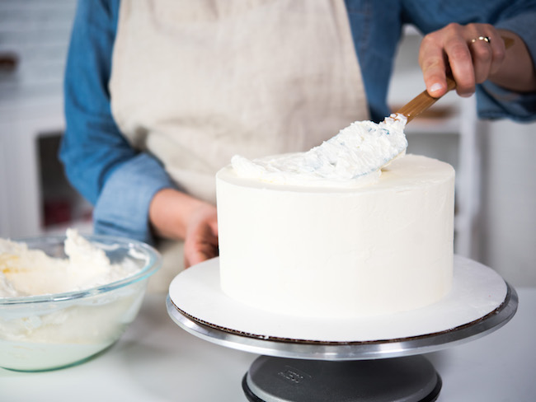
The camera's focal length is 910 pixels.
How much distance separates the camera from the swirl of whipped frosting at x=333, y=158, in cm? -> Around 84 cm.
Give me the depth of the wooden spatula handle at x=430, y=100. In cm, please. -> Roughly 90 cm.
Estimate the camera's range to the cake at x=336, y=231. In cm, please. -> I'd say 78 cm.
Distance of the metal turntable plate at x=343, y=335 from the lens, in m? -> About 0.75 m.
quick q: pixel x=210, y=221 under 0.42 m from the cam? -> no
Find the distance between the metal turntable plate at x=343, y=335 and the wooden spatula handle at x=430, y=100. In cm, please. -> Straight line: 27 cm.
